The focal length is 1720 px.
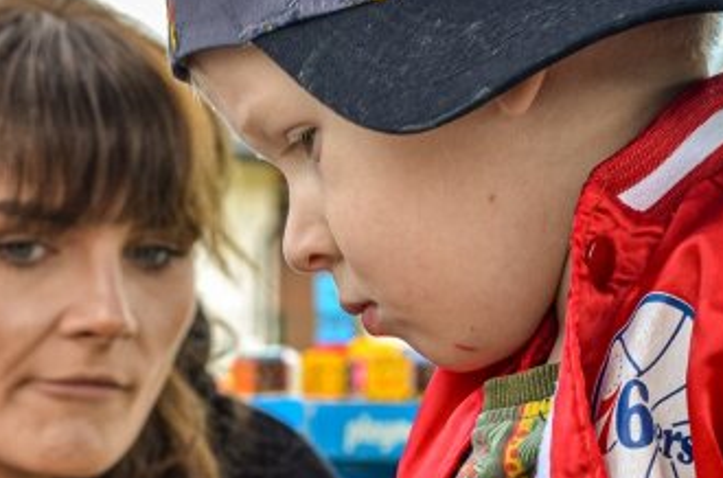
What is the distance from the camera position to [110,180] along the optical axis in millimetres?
1669

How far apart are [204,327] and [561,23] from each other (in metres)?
1.26

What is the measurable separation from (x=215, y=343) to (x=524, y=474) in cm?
118

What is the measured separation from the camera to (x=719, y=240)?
2.79ft

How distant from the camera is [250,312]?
8.79 metres

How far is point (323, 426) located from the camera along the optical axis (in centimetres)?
245

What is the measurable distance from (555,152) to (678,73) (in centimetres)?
9

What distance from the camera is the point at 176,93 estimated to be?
70.5 inches

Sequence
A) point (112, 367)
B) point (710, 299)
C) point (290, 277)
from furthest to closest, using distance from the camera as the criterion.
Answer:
point (290, 277) → point (112, 367) → point (710, 299)

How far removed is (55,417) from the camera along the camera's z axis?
1638 mm

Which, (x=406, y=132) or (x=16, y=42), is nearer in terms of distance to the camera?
(x=406, y=132)

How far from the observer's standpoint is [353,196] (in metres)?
0.93

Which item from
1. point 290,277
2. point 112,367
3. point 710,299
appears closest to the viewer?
point 710,299

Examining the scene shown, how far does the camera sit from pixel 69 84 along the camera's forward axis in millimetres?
1711

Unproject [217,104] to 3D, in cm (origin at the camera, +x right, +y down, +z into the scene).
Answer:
(-8, -8, 102)

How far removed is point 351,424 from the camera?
7.97ft

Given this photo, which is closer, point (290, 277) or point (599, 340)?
point (599, 340)

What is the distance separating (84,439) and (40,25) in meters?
0.45

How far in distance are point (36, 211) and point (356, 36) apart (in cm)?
82

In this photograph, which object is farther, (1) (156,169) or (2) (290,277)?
(2) (290,277)

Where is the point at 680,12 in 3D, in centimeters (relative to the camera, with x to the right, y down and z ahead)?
(15, -11, 83)

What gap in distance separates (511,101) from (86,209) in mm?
843

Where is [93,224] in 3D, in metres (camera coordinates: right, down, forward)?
(-0.26, -0.01, 1.67)
